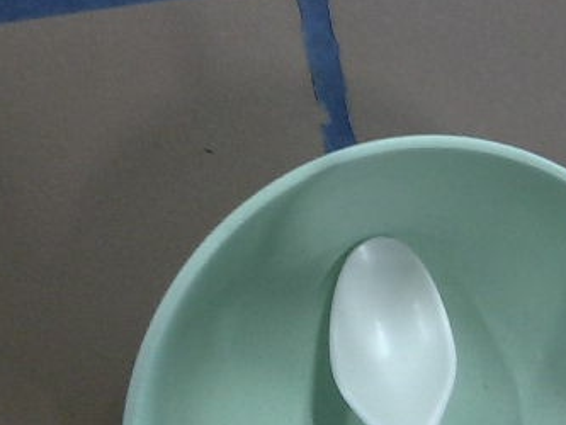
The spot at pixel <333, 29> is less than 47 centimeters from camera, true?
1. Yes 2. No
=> 1
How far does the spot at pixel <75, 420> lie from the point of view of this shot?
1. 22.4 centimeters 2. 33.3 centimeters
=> 1
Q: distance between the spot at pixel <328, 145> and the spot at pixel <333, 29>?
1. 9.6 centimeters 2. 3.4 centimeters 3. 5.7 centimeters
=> 2
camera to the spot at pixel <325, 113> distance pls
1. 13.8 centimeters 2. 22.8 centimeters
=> 2
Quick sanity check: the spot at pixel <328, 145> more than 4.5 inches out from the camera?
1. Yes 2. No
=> 1
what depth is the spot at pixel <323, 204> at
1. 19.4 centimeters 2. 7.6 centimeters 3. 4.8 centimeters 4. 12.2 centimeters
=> 1
